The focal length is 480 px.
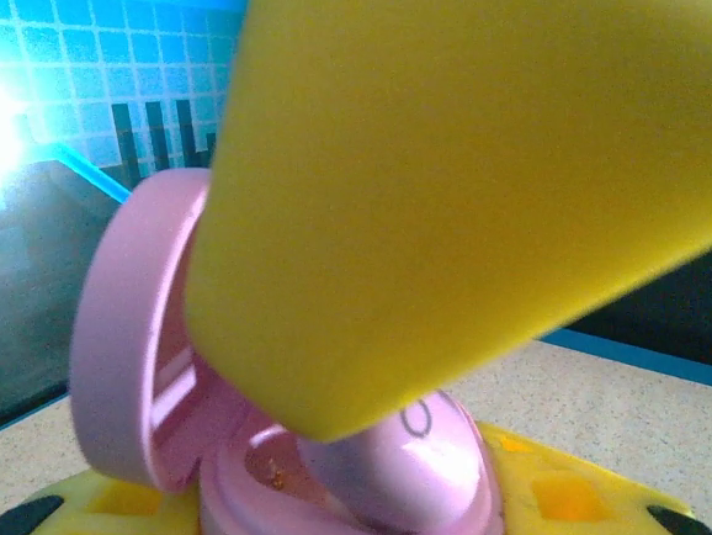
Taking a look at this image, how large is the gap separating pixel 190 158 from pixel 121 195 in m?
0.108

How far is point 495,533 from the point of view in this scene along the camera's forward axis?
0.053 meters

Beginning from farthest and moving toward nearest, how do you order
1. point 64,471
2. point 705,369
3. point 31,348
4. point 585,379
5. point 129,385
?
point 705,369 → point 585,379 → point 31,348 → point 64,471 → point 129,385

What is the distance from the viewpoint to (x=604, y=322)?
2.092 feet

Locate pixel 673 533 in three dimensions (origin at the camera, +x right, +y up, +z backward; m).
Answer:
(0.036, -0.030, -0.054)

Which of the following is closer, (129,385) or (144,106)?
(129,385)

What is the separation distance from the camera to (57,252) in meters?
0.504

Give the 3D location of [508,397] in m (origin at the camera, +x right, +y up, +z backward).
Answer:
(0.162, -0.139, -0.511)

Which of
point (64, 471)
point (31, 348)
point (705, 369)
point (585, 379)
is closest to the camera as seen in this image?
point (64, 471)

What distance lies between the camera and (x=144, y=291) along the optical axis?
4.3cm

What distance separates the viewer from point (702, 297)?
0.569 meters

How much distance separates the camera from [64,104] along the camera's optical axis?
484 millimetres

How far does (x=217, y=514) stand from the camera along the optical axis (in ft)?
0.164

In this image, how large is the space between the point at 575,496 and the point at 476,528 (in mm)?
22

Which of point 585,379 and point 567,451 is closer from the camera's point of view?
point 567,451

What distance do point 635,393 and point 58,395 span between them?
63.8cm

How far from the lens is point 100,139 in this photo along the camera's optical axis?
52.1cm

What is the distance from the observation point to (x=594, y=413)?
1.602 ft

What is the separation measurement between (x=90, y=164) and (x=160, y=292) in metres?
0.559

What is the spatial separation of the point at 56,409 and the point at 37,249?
6.65 inches

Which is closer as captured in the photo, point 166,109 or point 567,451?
point 567,451

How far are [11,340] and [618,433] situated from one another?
0.614 meters

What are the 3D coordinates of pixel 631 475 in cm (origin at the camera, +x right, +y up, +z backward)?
(23.7, -17.9, -41.2)
